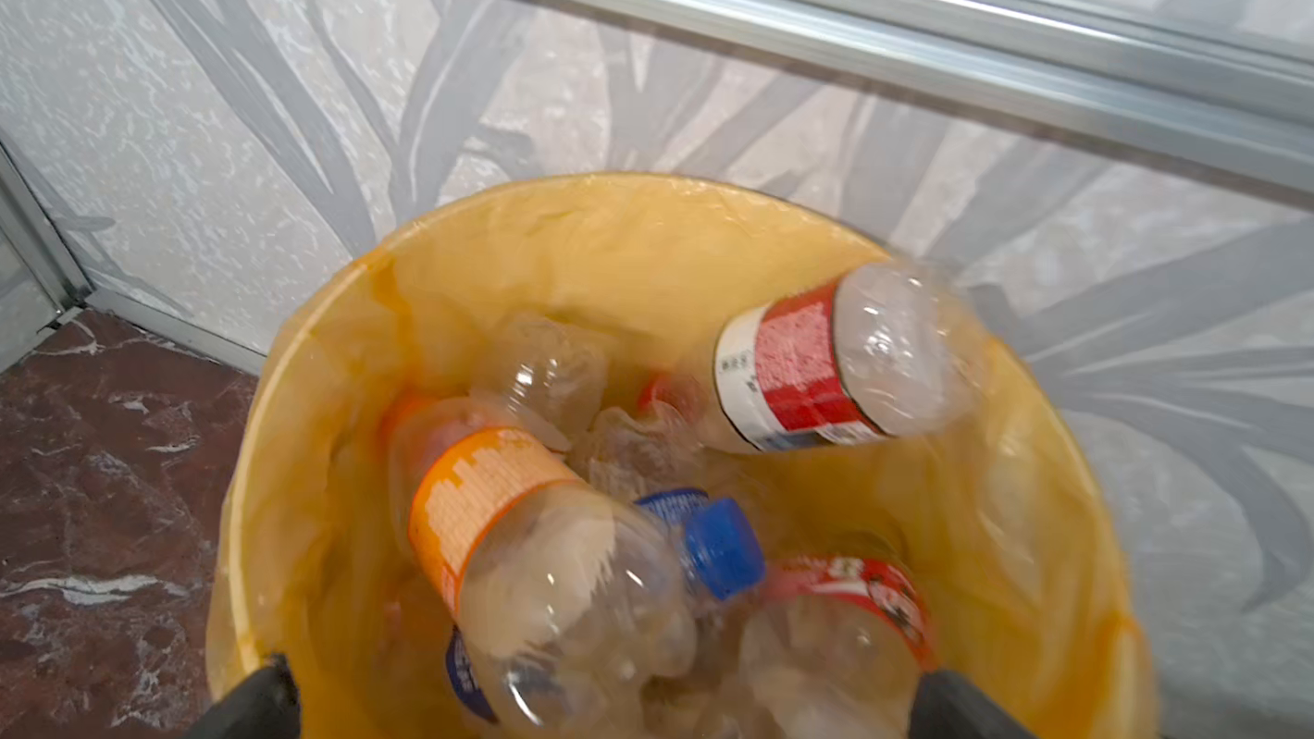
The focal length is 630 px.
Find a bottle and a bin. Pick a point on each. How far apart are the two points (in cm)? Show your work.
Bottle: pixel (850, 362), depth ~ 22.4 cm
Bin: pixel (640, 257), depth ~ 31.1 cm
Offset across the image ~ 8.3 cm
Depth offset = 31.1 - 22.4 = 8.7 cm
Distance = sqrt(offset across the image**2 + depth offset**2) = sqrt(8.3**2 + 8.7**2) = 12.0 cm
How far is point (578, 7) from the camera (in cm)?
28.5
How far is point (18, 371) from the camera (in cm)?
55.2
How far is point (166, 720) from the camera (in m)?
0.39
